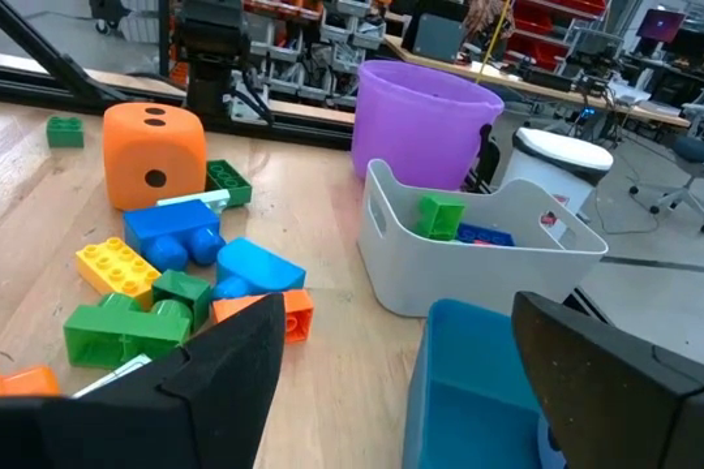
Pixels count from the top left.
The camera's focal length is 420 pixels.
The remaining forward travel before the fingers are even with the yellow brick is 17.0 centimeters.
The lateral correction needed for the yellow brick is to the left.
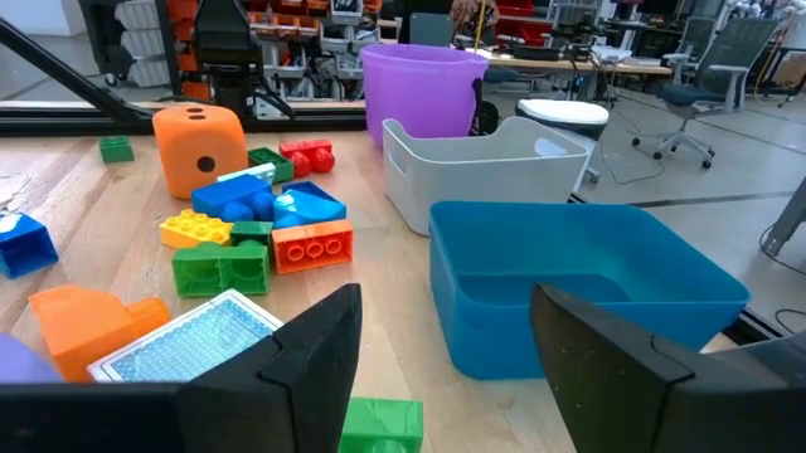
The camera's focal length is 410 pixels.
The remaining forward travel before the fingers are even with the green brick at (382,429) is 4.8 centimeters.
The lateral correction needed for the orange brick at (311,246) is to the left.
